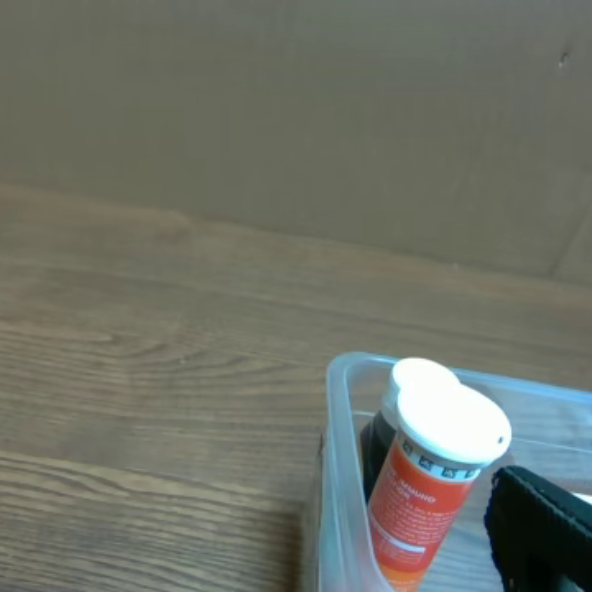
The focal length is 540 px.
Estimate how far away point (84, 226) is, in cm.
54.5
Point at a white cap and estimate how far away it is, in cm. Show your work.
Position in the image: (415, 369)
Opposite edges: (381, 405), (439, 364)
Size in pixels = √((439 - 381)² + (405 - 364)²) = 71 px
True size ≈ 3.1 cm
Distance from the camera = focal length × true size / size in pixels = 540 × 3.1 / 71 = 23.6 cm
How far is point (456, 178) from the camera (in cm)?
57.6
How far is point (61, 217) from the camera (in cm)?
55.4
